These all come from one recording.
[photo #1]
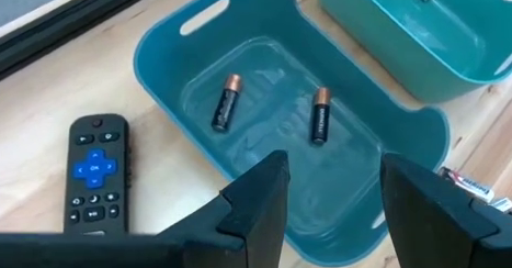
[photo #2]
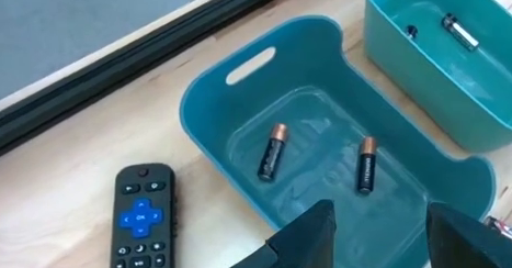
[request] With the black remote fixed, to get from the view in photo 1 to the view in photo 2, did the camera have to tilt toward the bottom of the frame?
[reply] no
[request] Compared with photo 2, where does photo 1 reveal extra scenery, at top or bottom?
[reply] bottom
